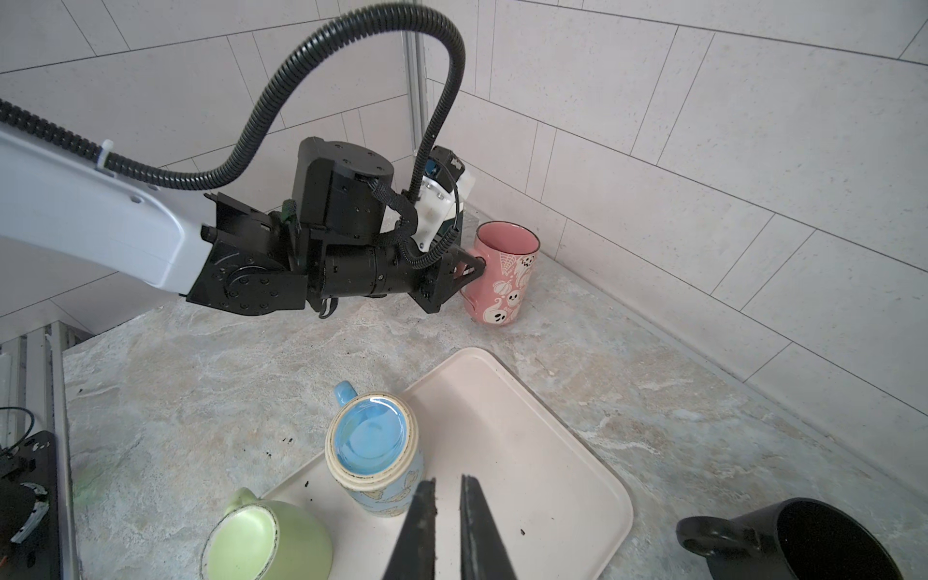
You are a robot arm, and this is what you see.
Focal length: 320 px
fingertips to the light green mug at (268, 540): 23.8 cm
camera range to the black mug at (794, 540): 29.0 cm
left-right and up-down from the gripper's centerline to the black mug at (794, 540): Right by 31.4 cm / down by 21.2 cm
sideways offset of the pale pink tray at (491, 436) from fingertips: Right by 5.8 cm
finger-to-pink mug at (504, 288) gap: 36.7 cm
